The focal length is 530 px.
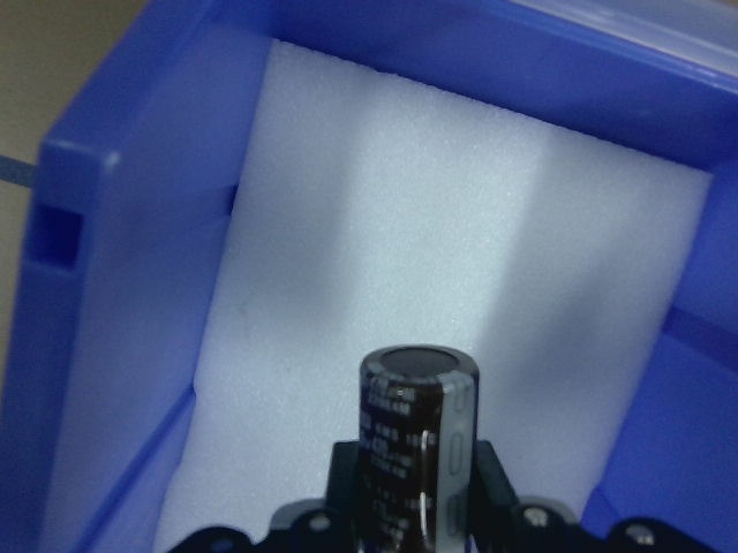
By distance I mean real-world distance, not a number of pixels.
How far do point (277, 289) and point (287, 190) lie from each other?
0.044m

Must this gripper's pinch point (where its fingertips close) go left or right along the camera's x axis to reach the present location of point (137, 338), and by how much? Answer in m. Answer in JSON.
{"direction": "left", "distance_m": 0.081}

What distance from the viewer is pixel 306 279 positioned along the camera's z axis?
23.8 centimetres

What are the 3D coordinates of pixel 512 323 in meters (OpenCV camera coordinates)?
(0.063, 0.023, 0.247)

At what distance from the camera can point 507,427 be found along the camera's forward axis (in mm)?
258

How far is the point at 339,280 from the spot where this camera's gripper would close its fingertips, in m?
0.101

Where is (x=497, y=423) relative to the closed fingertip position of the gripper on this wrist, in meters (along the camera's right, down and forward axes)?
(0.048, 0.013, 0.097)

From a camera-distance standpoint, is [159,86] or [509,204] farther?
[509,204]

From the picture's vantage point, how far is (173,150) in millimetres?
146

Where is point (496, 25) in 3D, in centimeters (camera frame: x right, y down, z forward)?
(4.1, -8.3, 17.9)

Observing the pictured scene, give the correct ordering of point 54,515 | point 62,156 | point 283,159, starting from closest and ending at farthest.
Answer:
point 62,156
point 54,515
point 283,159

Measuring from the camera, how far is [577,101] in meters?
0.210

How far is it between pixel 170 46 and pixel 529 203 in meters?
0.159

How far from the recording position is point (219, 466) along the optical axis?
9.96 inches

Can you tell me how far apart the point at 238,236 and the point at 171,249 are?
6.7 cm

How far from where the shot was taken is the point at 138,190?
0.131 m

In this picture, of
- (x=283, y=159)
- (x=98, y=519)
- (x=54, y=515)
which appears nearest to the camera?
(x=54, y=515)

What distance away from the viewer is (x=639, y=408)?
0.821 feet

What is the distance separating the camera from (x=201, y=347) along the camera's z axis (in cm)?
24.2

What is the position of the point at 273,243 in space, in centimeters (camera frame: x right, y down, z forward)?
(-4.5, -1.3, 23.4)

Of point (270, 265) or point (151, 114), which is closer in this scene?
point (151, 114)

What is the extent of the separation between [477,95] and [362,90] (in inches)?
1.90

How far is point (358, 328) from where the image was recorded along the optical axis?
243 mm

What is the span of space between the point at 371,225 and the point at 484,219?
0.165 ft

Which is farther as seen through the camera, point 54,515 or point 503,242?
point 503,242

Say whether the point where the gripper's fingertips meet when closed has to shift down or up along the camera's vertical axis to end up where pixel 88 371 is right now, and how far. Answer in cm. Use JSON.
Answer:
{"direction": "up", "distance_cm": 3.6}

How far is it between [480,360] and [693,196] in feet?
0.393
